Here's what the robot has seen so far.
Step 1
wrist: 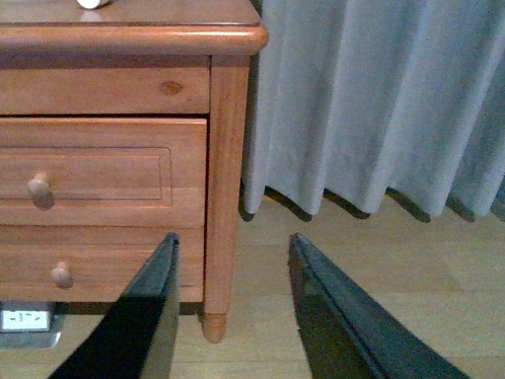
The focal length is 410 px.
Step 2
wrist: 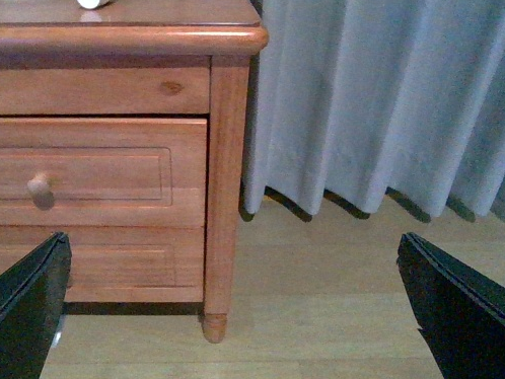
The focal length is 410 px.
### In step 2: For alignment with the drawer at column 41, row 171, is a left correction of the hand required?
Yes.

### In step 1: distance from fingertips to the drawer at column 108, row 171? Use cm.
37.5 cm.

